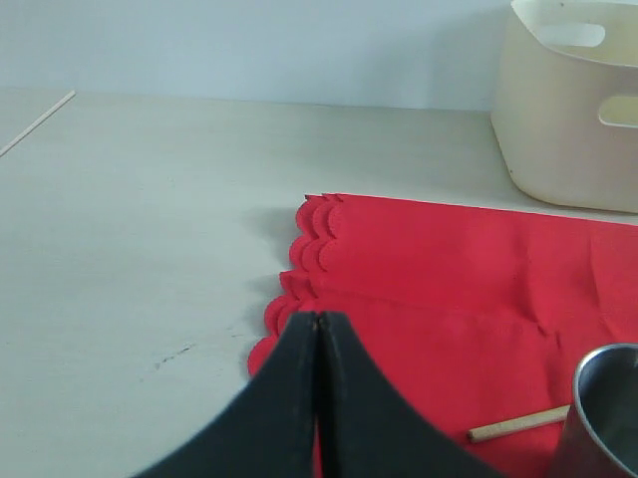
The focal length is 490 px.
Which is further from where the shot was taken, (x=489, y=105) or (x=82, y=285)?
(x=489, y=105)

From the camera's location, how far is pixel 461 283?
372mm

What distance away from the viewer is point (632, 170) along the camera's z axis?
0.428 meters

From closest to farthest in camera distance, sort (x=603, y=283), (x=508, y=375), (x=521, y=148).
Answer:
1. (x=508, y=375)
2. (x=603, y=283)
3. (x=521, y=148)

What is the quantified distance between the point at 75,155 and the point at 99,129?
0.222ft

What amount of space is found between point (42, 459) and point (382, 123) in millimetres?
493

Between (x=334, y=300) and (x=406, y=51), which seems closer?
(x=334, y=300)

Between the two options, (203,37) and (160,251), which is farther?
(203,37)

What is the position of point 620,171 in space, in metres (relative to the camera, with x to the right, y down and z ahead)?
(0.264, -0.039, 0.431)

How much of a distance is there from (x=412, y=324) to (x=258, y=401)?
28.1 cm

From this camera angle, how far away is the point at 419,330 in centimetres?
33.9

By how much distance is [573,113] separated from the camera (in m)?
0.420

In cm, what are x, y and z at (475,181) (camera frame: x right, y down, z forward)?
(16.4, -3.7, 51.0)

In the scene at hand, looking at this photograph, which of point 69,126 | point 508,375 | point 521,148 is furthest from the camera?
point 69,126

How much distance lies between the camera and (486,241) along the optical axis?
40.4cm

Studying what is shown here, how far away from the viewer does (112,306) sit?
0.369 m

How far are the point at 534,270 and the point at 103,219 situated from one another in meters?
0.377

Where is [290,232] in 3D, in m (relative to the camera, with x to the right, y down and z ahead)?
(-0.024, 0.014, 0.441)

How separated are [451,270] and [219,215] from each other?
8.52 inches

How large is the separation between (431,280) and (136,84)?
0.529 metres

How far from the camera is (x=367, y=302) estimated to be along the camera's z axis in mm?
359

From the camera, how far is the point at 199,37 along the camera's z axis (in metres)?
0.648

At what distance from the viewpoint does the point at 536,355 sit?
32.1 centimetres
